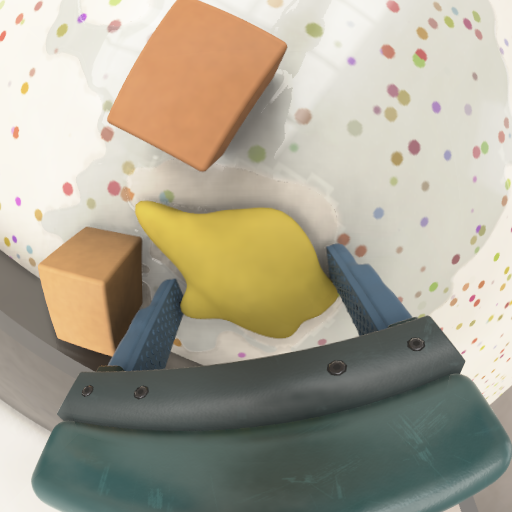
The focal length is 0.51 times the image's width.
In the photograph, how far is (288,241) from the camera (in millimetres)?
129

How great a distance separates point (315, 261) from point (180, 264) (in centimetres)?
7.1

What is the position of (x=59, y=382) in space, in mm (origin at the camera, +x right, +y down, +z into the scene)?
(-210, 135, 202)

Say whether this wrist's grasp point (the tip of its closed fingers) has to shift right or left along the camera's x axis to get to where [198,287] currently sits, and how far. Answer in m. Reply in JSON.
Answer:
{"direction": "left", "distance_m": 0.028}

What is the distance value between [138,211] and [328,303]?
0.12m

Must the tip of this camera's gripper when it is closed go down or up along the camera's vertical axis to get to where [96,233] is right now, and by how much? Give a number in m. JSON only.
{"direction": "up", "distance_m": 0.025}

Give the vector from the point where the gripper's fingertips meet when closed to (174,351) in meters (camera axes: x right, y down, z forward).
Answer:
(-0.060, 0.060, 0.033)

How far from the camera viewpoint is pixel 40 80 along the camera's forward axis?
92 mm

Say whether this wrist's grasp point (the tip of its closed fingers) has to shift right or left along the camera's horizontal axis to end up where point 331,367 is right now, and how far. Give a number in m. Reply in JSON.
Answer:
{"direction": "right", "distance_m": 0.019}

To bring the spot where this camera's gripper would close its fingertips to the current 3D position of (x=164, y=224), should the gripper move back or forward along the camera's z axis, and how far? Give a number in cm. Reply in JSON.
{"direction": "back", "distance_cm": 3.2}

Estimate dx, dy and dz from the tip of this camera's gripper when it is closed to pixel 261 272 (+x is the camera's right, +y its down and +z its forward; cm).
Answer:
(0.5, -0.4, -2.2)

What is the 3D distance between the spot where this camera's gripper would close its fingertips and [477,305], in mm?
208

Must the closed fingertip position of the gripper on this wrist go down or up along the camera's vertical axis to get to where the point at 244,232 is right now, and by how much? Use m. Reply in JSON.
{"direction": "up", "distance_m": 0.023}

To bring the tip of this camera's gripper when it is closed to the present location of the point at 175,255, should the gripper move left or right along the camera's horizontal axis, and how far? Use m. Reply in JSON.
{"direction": "left", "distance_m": 0.038}

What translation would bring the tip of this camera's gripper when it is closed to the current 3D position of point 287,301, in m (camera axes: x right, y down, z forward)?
(0.019, 0.011, -0.017)

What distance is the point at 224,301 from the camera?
13.1cm

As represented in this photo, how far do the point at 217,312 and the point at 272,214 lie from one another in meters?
0.06

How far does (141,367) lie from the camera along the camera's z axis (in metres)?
0.09

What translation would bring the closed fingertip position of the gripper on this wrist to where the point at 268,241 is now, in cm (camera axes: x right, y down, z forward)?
(0.8, -1.9, -2.6)

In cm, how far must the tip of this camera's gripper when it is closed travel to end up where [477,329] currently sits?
23.8
